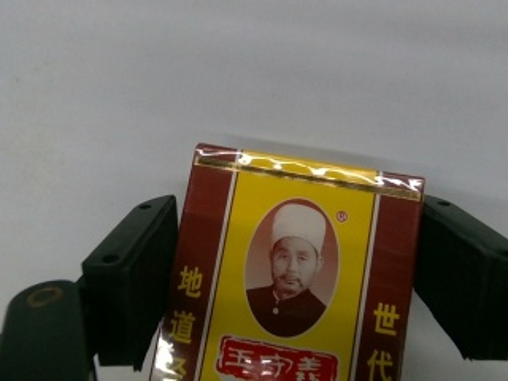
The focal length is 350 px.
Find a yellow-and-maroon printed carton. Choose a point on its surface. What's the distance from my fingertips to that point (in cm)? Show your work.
Where the fingertips would meet: at (288, 210), depth: about 11.2 cm
Yellow-and-maroon printed carton: at (292, 275), depth: about 8.0 cm
Forward = object depth - fingertip depth = 8.0 - 11.2 = -3.2 cm
Right of the fingertips: about -0.2 cm
Down from the fingertips: about 1.3 cm
Straight-line distance = sqrt(forward^2 + right^2 + down^2) = sqrt((-3.2)^2 + (-0.2)^2 + 1.3^2) = 3.5 cm
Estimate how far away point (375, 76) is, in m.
0.115
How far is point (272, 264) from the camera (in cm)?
8.0
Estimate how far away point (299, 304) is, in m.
0.079
